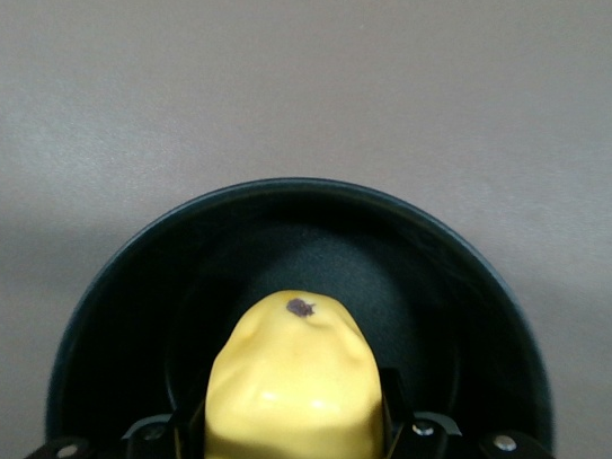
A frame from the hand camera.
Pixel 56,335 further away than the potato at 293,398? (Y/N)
Y.
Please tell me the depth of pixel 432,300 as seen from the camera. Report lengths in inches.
8.3 inches.
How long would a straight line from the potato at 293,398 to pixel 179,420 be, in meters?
0.033 meters.
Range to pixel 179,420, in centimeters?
12.4 centimeters.
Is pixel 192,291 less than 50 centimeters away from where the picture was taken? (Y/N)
Y.
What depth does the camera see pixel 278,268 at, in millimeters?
222 millimeters.
